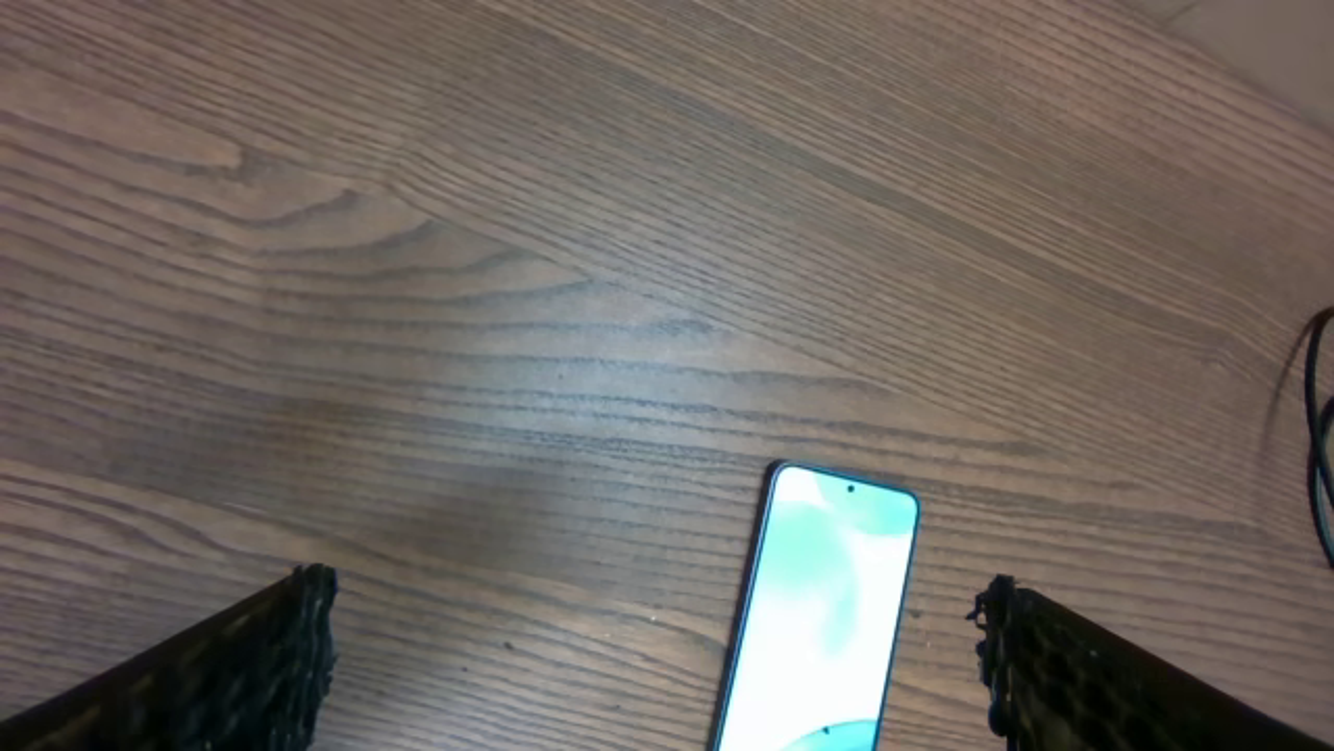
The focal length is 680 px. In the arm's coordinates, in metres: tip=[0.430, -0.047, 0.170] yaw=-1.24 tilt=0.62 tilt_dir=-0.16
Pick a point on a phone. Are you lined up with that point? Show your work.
Phone: at (803, 691)
Where the gripper would land if lowered vertically: (522, 497)
Offset right in the image ≈ 0.119 m
Offset up in the image ≈ -0.084 m
Image right, in the arm's axes = (cos(yaw), sin(yaw)) = (cos(-1.24), sin(-1.24)) = (0.325, -0.946)
Image up, in the arm's axes = (-sin(yaw), cos(yaw)) = (0.946, 0.325)
Move = offset right * image right + offset up * image up = 0.119 * (0.325, -0.946) + (-0.084) * (0.946, 0.325) = (-0.041, -0.140) m
Goal = tip + move = (0.430, -0.047) + (-0.041, -0.140) = (0.389, -0.187) m
Length of the move = sqrt((-0.041)^2 + (-0.140)^2) = 0.146 m
Lined up (within 0.02 m)? 0.146 >= 0.02, so no
